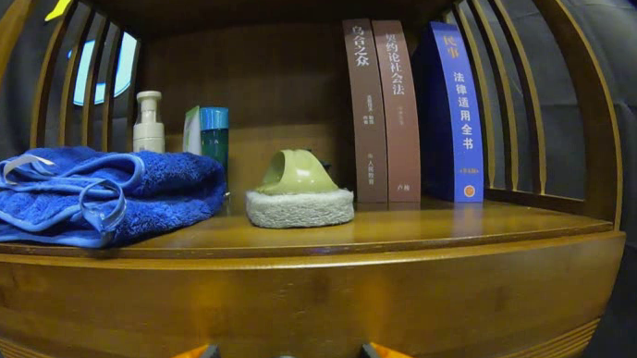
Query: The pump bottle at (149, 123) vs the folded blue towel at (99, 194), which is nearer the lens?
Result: folded blue towel
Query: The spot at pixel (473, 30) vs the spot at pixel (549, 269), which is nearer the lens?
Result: spot at pixel (549, 269)
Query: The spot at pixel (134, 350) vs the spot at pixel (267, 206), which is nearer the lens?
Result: spot at pixel (134, 350)
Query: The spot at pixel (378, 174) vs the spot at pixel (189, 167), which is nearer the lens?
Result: spot at pixel (189, 167)
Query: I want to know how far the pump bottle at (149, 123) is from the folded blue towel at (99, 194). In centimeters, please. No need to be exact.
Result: 25
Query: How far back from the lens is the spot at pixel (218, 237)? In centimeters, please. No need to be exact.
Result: 16
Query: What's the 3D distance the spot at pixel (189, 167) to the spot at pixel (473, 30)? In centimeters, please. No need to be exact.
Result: 44
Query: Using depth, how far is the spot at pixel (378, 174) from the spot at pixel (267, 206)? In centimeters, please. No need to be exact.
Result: 18
